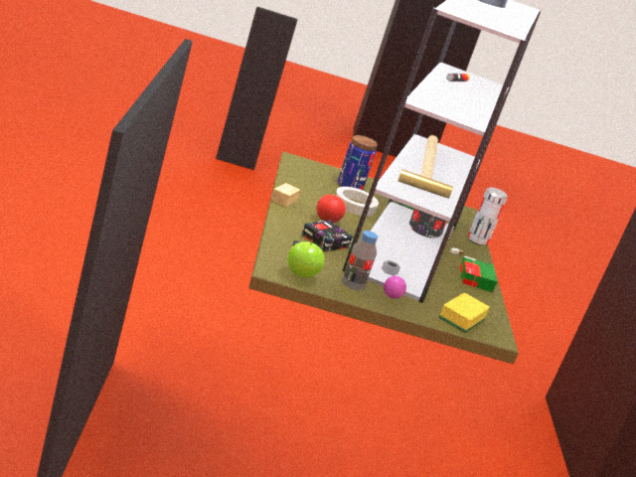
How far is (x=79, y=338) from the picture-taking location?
190.7 centimetres

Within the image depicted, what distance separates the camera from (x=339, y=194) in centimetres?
224.9

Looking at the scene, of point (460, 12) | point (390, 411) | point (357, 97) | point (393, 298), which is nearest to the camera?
point (460, 12)

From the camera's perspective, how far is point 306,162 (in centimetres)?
244.8

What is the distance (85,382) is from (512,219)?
3.107 metres

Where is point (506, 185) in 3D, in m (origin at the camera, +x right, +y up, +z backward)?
(1.058, 0.299, -5.364)

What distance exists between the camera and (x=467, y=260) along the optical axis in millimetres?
2105

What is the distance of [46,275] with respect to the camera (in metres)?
3.083

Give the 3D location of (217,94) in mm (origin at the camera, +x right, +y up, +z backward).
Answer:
(-558, 795, -5284)

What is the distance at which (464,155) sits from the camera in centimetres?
224.2

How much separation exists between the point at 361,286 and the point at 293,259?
5.94 inches

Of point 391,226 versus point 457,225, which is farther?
point 457,225

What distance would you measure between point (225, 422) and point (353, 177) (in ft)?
2.697

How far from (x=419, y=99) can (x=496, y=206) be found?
495 mm

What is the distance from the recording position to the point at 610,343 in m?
2.913

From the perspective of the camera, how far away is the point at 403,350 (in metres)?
3.338

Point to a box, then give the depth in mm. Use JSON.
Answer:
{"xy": [478, 274], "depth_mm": 2054}

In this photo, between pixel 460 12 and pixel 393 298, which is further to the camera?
pixel 393 298
